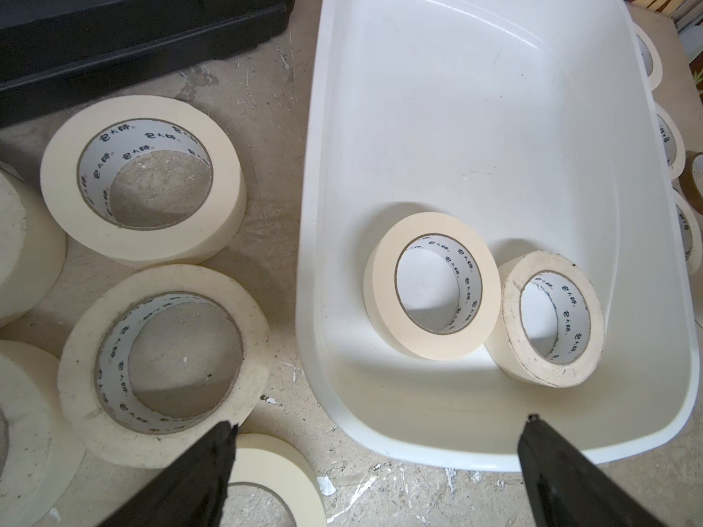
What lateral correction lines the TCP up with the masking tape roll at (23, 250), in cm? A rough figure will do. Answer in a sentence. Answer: For the fingers to line up with the masking tape roll at (23, 250), the hand should shift 22 cm to the left.
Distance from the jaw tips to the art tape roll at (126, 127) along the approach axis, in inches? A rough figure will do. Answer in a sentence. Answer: Counting only the direction the gripper points, the art tape roll at (126, 127) is ahead of the jaw tips by 7 in.
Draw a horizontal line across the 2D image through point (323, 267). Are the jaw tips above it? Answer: Nope.
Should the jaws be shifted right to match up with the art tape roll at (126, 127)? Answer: Nope.
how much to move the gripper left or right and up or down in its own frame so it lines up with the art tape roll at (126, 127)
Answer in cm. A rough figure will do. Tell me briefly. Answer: Move 19 cm to the left and 7 cm up.
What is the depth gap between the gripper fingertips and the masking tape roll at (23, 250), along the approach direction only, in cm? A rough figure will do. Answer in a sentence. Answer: Looking down the gripper's axis, the fingertips are behind the masking tape roll at (23, 250) by 11 cm.
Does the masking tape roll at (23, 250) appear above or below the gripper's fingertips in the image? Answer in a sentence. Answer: In the image, the masking tape roll at (23, 250) is above the gripper's fingertips.
